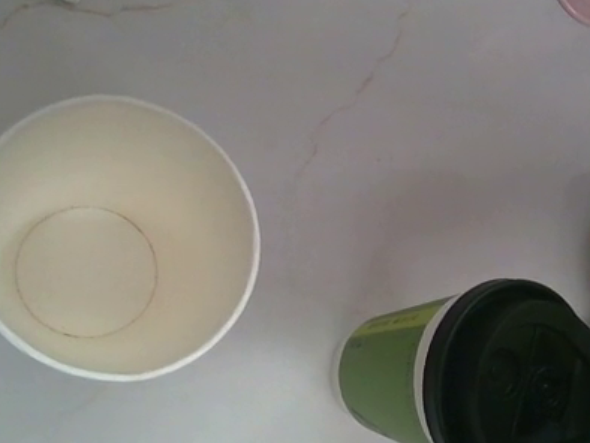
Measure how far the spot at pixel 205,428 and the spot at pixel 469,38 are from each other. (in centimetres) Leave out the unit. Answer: 31
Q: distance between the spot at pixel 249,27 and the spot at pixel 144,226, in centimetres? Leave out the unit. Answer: 13
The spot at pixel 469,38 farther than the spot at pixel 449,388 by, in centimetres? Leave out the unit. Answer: 19
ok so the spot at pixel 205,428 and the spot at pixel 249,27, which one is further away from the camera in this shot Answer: spot at pixel 249,27
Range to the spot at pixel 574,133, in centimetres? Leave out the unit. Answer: 45
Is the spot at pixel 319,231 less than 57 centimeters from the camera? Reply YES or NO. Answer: YES
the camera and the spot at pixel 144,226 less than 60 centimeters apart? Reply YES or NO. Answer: YES
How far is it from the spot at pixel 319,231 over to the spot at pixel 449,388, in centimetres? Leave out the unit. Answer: 14
